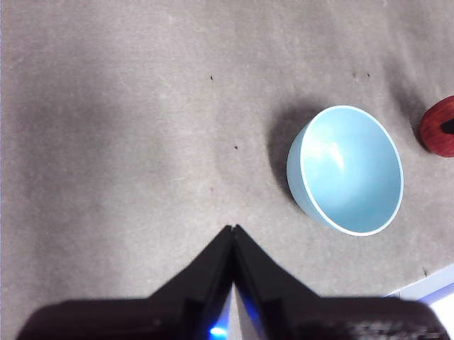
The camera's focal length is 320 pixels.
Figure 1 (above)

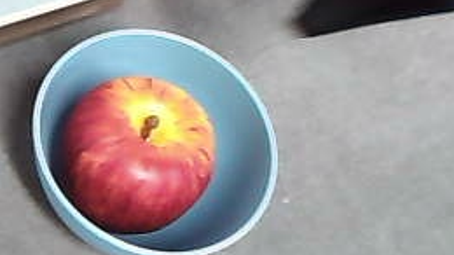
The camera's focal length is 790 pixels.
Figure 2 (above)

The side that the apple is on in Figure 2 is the left.
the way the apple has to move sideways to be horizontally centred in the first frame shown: left.
